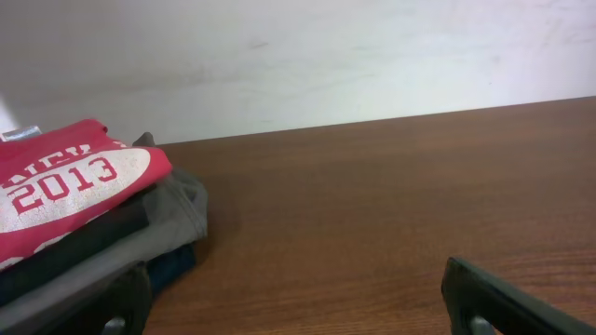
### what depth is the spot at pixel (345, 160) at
49.4 cm

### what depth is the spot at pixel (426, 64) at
57.2 cm

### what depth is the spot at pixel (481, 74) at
58.7 cm

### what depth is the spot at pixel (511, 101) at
61.9 cm

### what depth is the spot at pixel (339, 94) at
59.5 cm

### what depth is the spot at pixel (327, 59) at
56.0 cm

